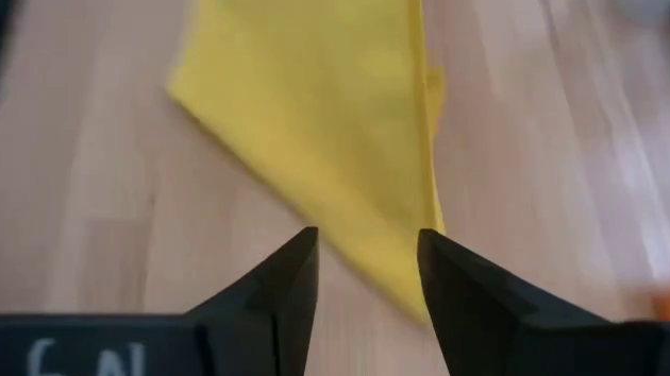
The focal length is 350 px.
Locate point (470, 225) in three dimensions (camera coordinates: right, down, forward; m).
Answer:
(0.109, 0.030, 0.278)

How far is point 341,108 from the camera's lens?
26.6 cm

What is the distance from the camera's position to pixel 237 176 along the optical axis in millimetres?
233

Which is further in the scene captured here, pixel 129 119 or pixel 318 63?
pixel 318 63

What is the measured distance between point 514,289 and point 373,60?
0.256 m

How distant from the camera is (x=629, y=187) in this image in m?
0.350

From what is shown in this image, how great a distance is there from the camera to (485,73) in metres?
0.338

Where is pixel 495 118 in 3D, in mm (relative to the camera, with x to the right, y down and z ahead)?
(150, -65, 323)

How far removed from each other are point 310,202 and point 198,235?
75 mm

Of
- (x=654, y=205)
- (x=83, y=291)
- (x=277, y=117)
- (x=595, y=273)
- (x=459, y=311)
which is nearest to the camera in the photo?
(x=459, y=311)

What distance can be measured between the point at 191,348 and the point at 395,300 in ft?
0.724

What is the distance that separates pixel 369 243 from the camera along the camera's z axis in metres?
0.243

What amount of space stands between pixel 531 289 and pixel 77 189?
234 millimetres

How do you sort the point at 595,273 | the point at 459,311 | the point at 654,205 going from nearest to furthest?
the point at 459,311 < the point at 595,273 < the point at 654,205

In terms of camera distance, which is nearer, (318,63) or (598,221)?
(318,63)

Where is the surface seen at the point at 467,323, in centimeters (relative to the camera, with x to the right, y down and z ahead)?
(2.8, 2.9, 7.2)

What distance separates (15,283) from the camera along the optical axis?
0.181 metres

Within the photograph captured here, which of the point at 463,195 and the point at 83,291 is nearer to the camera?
the point at 83,291

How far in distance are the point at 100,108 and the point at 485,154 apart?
296 millimetres

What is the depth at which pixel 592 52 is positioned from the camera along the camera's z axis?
0.405m

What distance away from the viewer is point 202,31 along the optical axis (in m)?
0.255

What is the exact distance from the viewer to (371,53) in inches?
11.42

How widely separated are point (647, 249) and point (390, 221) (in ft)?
0.903
